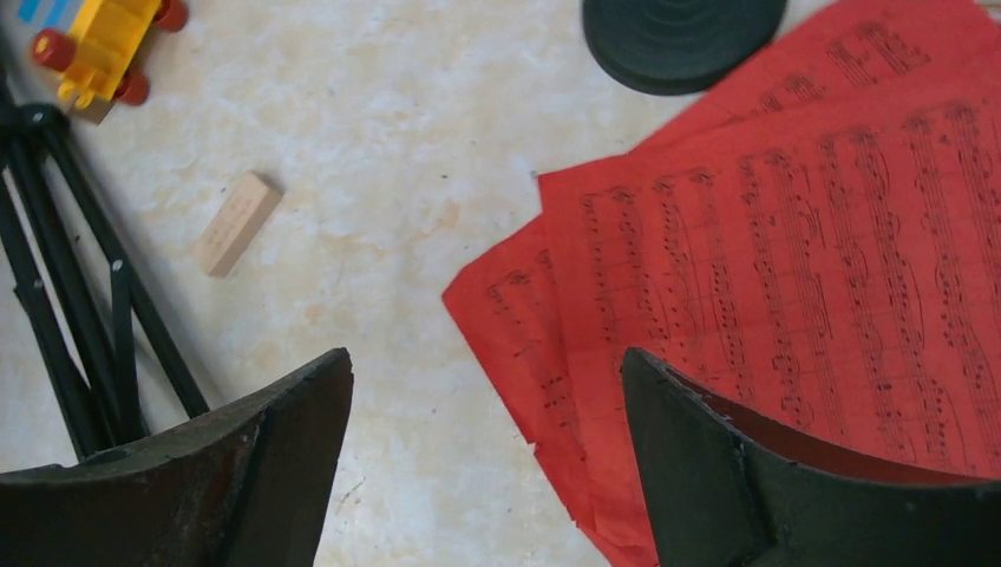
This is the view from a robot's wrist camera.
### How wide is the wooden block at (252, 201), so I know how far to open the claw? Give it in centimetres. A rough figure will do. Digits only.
3

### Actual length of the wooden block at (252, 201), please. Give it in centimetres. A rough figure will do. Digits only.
8

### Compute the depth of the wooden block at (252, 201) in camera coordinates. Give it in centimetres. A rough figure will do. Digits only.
34

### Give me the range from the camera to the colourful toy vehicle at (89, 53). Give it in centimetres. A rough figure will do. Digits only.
36

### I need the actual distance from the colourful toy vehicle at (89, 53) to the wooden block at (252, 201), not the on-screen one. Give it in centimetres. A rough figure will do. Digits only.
16

